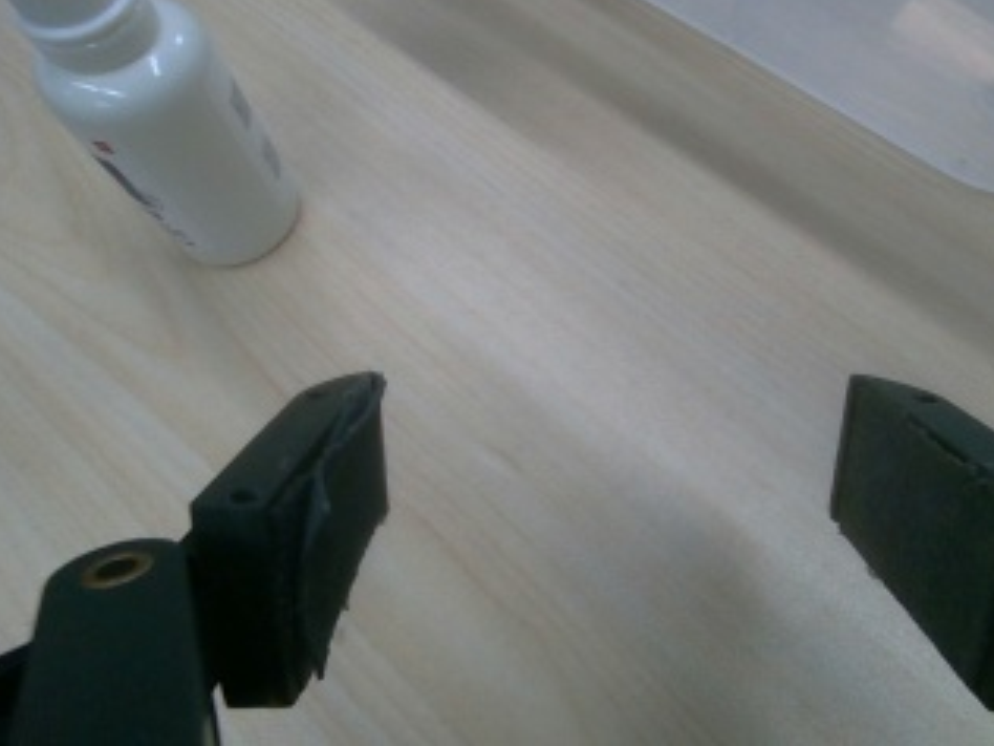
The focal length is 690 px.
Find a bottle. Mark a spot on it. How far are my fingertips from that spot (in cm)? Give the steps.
Where the fingertips would meet: at (600, 408), depth ≈ 11.2 cm
Bottle: at (171, 124), depth ≈ 12.2 cm
Ahead = object depth - fingertip depth = 12.2 - 11.2 = 1.0 cm
Right of the fingertips ≈ -7.6 cm
Down from the fingertips ≈ -5.0 cm
Distance = √(ahead² + right² + down²) = √(1.0² + (-7.6)² + (-5.0)²) = 9.2 cm
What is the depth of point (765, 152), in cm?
16.8
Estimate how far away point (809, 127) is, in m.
0.170
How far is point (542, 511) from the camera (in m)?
0.138
